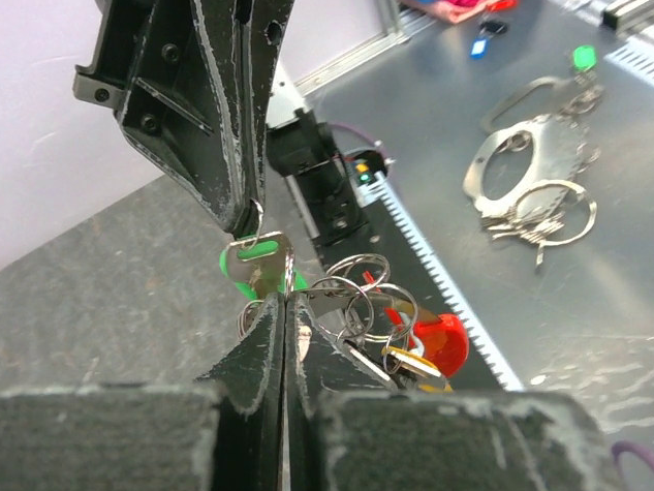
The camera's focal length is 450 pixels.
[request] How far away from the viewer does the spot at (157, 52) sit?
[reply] In this image, the depth of the spot at (157, 52) is roughly 6.8 inches.
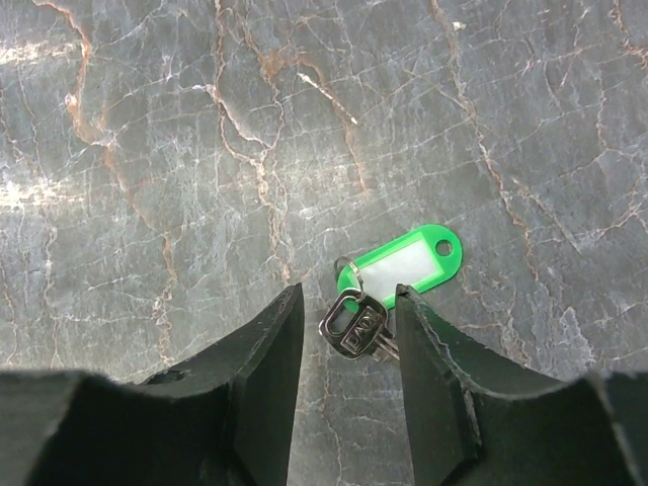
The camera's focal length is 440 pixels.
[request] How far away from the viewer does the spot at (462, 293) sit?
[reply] In this image, the depth of the spot at (462, 293) is roughly 6.2 inches.
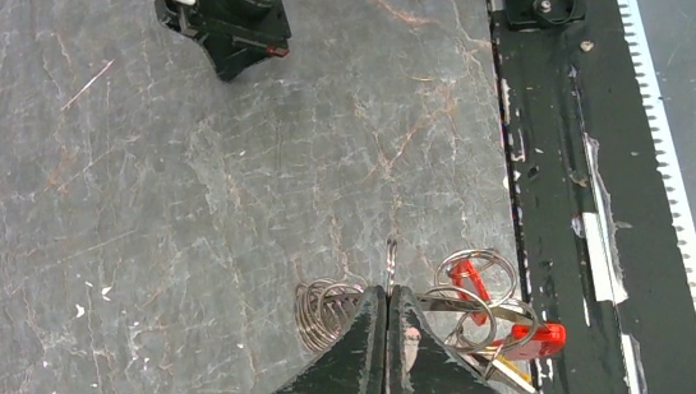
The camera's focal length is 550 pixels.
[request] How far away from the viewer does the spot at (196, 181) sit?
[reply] In this image, the depth of the spot at (196, 181) is roughly 19.3 inches.
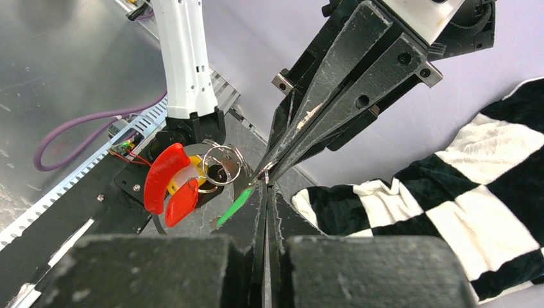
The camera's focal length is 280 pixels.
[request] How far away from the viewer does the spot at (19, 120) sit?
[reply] In this image, the depth of the spot at (19, 120) is roughly 15.1 inches.
